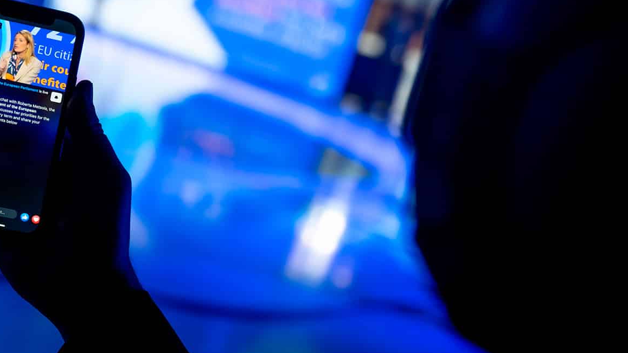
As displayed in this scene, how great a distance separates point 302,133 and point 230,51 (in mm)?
689

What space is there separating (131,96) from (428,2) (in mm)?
3336

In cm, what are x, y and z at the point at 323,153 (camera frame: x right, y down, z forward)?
(4, -9, 268)

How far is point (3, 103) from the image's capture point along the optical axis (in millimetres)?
332

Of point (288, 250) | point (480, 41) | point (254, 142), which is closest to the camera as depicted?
point (480, 41)

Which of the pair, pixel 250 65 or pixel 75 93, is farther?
pixel 250 65

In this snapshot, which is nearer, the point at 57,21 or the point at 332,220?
the point at 57,21

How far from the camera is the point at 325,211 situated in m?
1.86

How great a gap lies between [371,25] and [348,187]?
1.64m

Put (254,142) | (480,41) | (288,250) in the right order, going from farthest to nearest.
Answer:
(254,142) > (288,250) > (480,41)

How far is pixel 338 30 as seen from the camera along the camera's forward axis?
3498 millimetres

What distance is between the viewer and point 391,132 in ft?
10.6

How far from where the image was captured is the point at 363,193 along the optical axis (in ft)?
7.11

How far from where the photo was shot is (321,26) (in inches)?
137

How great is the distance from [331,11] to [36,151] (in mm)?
3255

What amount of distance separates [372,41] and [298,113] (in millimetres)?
644

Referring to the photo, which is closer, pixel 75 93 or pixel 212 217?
pixel 75 93

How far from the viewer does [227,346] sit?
84 cm

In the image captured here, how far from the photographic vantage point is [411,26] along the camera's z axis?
144 inches

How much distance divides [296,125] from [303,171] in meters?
0.76

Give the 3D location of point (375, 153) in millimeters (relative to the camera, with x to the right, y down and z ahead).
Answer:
(256, -98, 2923)

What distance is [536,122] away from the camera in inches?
12.5

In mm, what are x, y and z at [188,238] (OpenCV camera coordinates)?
(-229, 113, 1270)
